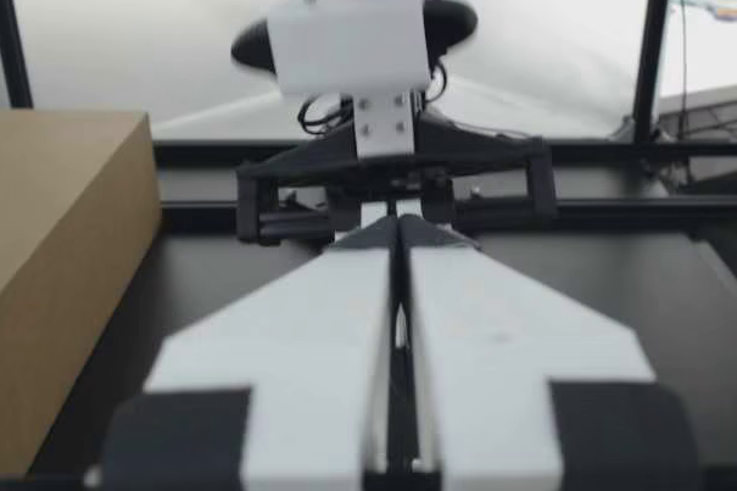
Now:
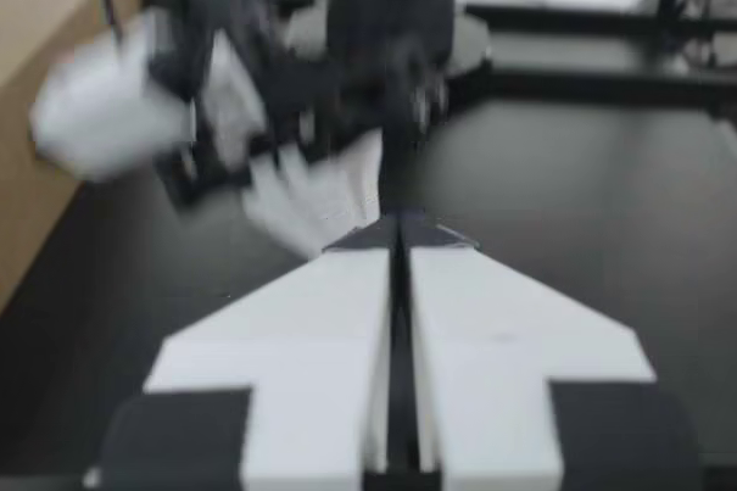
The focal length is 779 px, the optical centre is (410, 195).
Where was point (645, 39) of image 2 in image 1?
[624, 167]
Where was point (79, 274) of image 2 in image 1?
[104, 427]
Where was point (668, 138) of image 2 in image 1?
[652, 260]
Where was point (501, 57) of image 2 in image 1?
[491, 192]
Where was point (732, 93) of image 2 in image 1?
[709, 213]
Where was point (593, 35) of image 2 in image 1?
[576, 166]
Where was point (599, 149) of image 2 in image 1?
[588, 275]
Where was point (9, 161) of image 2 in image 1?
[41, 323]
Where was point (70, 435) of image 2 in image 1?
out of view
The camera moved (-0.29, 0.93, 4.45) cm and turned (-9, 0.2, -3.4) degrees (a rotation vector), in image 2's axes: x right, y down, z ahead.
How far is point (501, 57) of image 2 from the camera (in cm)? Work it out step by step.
In image 1: (491, 192)
Lens distortion: small
Without the rotation = (491, 192) rotated by (9, -0.2, 3.4) degrees = (493, 73)
Disparity in y = 73 - 57 = 16 px
Pixels from centre = 73 - 195 = -122 px
Depth = (focal length * move down - pixels from centre * move ahead) / disparity = (779 * 0.93 - (-122) * 4.45) / 16 = (724.47 - (-542.9)) / 16 = 1267.37 / 16 = 79.2 cm
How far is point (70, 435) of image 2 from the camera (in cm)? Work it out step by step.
In image 1: out of view, so can't triangulate
Depth ≈ 39.6 cm
